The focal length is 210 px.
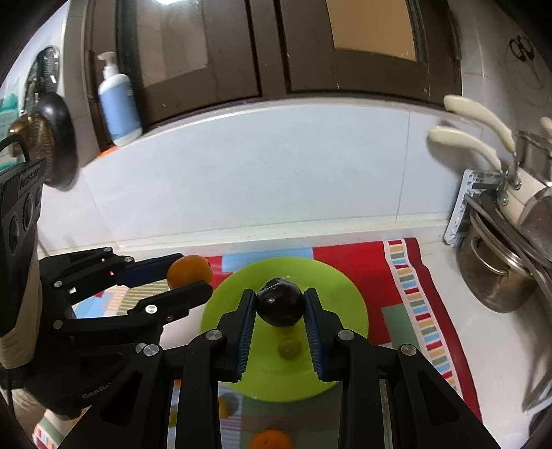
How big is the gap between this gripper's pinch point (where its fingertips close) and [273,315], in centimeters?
2.4

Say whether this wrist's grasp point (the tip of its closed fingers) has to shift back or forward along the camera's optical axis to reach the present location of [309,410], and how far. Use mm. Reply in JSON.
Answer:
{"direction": "forward", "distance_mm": 43}

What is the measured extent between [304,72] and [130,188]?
34.6 cm

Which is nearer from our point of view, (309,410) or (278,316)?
(278,316)

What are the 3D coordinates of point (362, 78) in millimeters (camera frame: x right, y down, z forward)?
(133, -254, 249)

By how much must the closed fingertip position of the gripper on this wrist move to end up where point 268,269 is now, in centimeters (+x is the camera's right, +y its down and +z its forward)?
(-1.8, 1.3, 20.1)

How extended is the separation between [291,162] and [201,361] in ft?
0.895

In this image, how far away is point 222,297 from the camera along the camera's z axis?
0.294 m

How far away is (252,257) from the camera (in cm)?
35.7

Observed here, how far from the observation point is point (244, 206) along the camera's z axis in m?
0.330

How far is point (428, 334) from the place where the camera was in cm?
21.4

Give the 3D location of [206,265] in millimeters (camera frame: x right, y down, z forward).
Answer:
(-55, 21, 152)

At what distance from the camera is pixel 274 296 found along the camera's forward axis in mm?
107

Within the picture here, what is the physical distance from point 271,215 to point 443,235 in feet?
1.141

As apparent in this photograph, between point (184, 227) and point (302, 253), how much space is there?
214mm

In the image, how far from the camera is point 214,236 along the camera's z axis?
36.1 centimetres

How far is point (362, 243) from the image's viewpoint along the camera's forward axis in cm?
34.6

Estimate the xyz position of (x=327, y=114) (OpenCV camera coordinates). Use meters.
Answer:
(0.063, -0.162, 0.241)

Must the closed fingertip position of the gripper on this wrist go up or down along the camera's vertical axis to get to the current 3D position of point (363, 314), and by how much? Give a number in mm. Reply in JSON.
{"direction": "down", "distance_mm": 61}

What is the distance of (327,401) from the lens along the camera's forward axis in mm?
178

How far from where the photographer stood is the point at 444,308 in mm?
236

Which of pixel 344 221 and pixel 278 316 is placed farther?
pixel 344 221

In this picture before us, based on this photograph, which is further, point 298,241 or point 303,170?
point 298,241

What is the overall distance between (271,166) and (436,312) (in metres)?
0.325

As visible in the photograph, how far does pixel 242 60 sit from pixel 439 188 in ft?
1.303

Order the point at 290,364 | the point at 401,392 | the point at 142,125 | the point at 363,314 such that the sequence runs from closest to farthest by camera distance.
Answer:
the point at 401,392
the point at 290,364
the point at 363,314
the point at 142,125

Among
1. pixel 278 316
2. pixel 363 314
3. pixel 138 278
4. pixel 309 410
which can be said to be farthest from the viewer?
pixel 363 314
